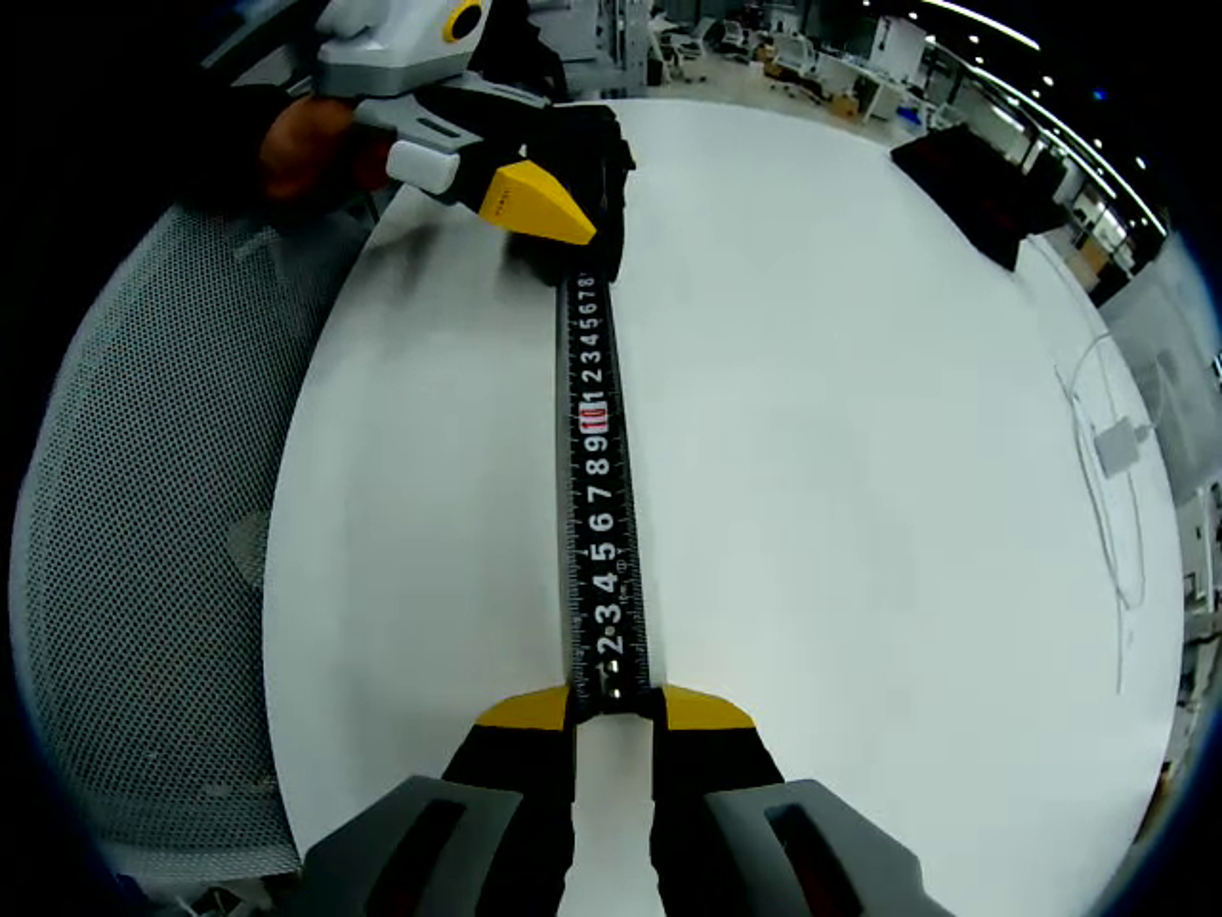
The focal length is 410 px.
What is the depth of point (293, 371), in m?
0.182
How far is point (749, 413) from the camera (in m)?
0.158
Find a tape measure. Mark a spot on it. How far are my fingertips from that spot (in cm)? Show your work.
Where the fingertips would meet: at (626, 673), depth ≈ 12.5 cm
Tape measure: at (608, 650), depth ≈ 10.9 cm
Ahead = object depth − fingertip depth = 10.9 − 12.5 = -1.6 cm
Right of the fingertips ≈ -0.6 cm
Down from the fingertips ≈ -1.6 cm
Total distance = √(ahead² + right² + down²) = √((-1.6)² + (-0.6)² + (-1.6)²) = 2.3 cm
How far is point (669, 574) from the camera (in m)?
0.137
